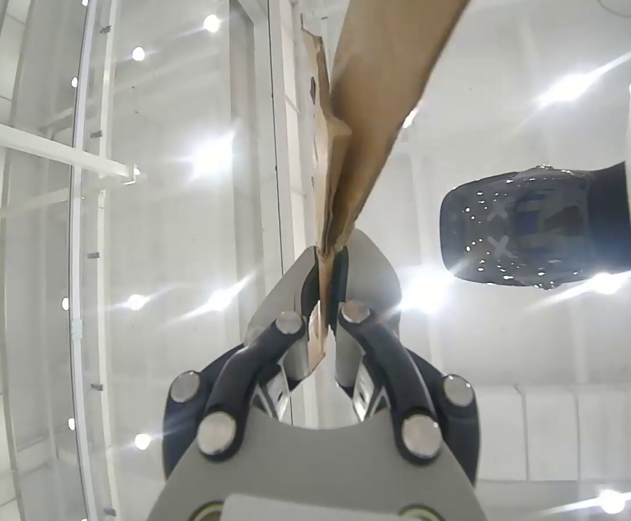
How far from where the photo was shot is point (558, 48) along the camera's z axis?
8.265ft

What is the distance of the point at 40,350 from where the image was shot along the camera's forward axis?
3.523m

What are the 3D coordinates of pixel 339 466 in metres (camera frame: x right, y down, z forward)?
(0.005, 0.040, 0.056)

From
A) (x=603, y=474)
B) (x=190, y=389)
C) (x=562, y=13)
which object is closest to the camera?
(x=190, y=389)

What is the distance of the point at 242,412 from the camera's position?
6.3 cm

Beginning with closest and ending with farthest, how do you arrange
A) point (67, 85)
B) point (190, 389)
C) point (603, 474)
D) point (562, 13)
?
point (190, 389)
point (562, 13)
point (603, 474)
point (67, 85)

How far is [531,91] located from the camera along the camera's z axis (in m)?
2.727

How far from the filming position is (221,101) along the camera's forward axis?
3952 mm

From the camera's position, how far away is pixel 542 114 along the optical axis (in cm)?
272.8

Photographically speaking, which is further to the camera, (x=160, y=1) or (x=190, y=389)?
(x=160, y=1)

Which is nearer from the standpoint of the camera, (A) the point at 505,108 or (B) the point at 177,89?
(A) the point at 505,108

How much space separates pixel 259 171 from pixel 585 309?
4.449 m

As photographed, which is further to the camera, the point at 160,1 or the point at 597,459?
the point at 160,1

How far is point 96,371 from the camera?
12.165ft

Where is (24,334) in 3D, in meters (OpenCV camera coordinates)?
(-3.783, 0.979, 3.401)

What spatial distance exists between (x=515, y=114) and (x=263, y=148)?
3.180 meters

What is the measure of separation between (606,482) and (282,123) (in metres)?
6.179

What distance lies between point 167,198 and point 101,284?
1585 millimetres

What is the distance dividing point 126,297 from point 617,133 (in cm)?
619.6

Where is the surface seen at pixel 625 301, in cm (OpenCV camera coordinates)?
(339.4, 45.6, 284.6)

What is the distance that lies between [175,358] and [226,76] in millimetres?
4140

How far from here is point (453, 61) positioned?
9.828ft

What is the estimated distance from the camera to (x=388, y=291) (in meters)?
0.102
